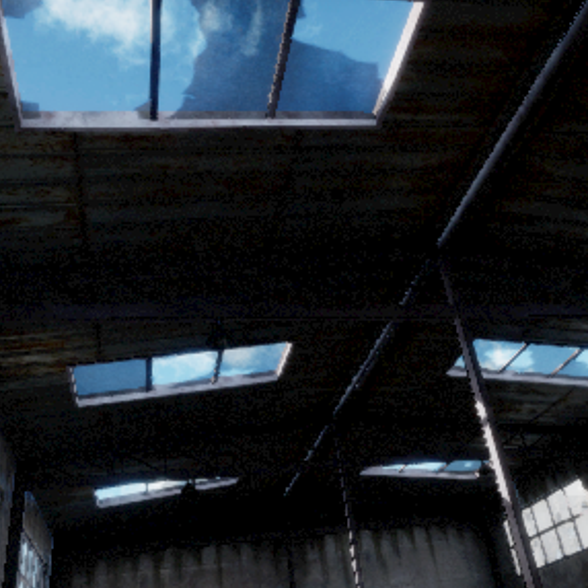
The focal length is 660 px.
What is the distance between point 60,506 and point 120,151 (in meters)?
15.0

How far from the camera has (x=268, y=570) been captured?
77.4 ft

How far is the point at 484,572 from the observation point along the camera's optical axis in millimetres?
24879

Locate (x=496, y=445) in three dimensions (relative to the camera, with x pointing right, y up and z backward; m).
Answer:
(3.04, -2.24, -9.65)

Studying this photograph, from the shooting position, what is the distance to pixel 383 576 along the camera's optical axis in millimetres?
24161

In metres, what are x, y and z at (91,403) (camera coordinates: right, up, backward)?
(-4.24, -2.32, -14.26)

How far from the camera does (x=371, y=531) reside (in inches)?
983

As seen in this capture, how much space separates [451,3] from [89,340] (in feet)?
27.1

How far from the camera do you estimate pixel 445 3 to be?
7.26 metres

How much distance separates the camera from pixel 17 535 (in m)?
15.3

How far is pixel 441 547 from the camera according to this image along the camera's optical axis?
82.3 feet

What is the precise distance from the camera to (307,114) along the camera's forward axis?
337 inches

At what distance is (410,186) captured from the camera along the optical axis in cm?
1004

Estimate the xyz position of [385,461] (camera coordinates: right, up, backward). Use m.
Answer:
(2.55, -4.54, -17.84)

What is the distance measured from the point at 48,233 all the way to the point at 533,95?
6.90 meters
